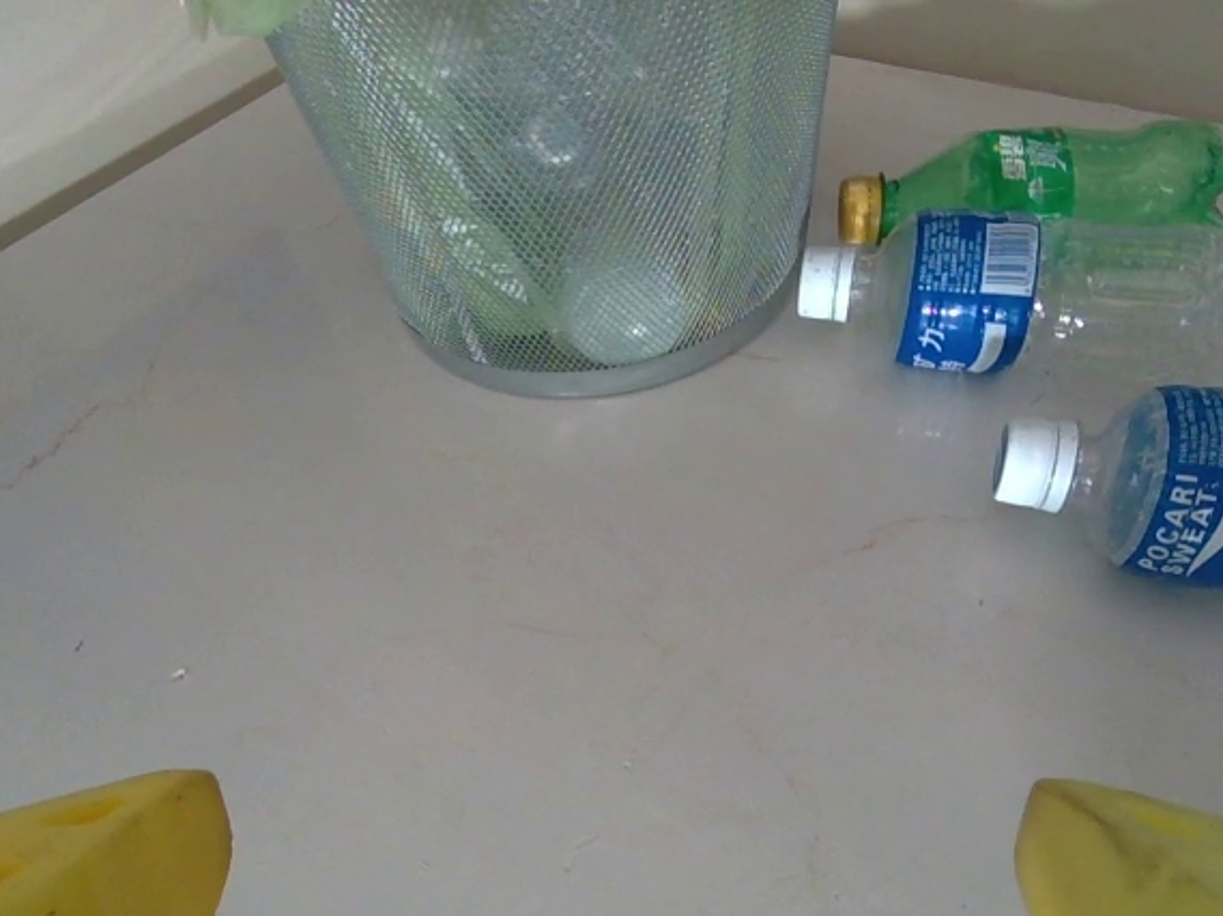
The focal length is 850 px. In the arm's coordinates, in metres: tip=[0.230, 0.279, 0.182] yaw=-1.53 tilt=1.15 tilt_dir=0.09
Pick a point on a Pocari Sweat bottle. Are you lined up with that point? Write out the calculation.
Pocari Sweat bottle: at (1198, 493)
Spot straight below the gripper: below the image
Offset right in the image ≈ 0.160 m
Offset up in the image ≈ 0.131 m
Image right, in the arm's axes = (cos(yaw), sin(yaw)) = (cos(-1.53), sin(-1.53)) = (0.041, -0.999)
Image up, in the arm's axes = (-sin(yaw), cos(yaw)) = (0.999, 0.041)
Move = offset right · image right + offset up · image up = 0.160 · (0.041, -0.999) + 0.131 · (0.999, 0.041) = (0.137, -0.154) m
Goal = tip + move = (0.230, 0.279) + (0.137, -0.154) = (0.367, 0.125) m
Length of the move = √(0.137² + (-0.154)²) = 0.206 m
Lined up (within 0.02 m)? 0.206 ≥ 0.02, so no
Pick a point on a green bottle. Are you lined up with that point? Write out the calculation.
Green bottle: at (1069, 170)
Spot straight below the gripper: below the image
Offset right in the image ≈ 0.176 m
Offset up in the image ≈ 0.300 m
Image right, in the arm's axes = (cos(yaw), sin(yaw)) = (cos(-1.53), sin(-1.53)) = (0.041, -0.999)
Image up, in the arm's axes = (-sin(yaw), cos(yaw)) = (0.999, 0.041)
Move = offset right · image right + offset up · image up = 0.176 · (0.041, -0.999) + 0.300 · (0.999, 0.041) = (0.307, -0.164) m
Goal = tip + move = (0.230, 0.279) + (0.307, -0.164) = (0.537, 0.115) m
Length of the move = √(0.307² + (-0.164)²) = 0.348 m
Lined up (within 0.02 m)? 0.348 ≥ 0.02, so no
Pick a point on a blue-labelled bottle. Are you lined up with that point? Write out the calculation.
Blue-labelled bottle: at (972, 291)
Spot straight below the gripper: below the image
Offset right in the image ≈ 0.122 m
Offset up in the image ≈ 0.234 m
Image right, in the arm's axes = (cos(yaw), sin(yaw)) = (cos(-1.53), sin(-1.53)) = (0.041, -0.999)
Image up, in the arm's axes = (-sin(yaw), cos(yaw)) = (0.999, 0.041)
Move = offset right · image right + offset up · image up = 0.122 · (0.041, -0.999) + 0.234 · (0.999, 0.041) = (0.239, -0.112) m
Goal = tip + move = (0.230, 0.279) + (0.239, -0.112) = (0.469, 0.167) m
Length of the move = √(0.239² + (-0.112)²) = 0.264 m
Lined up (within 0.02 m)? 0.264 ≥ 0.02, so no
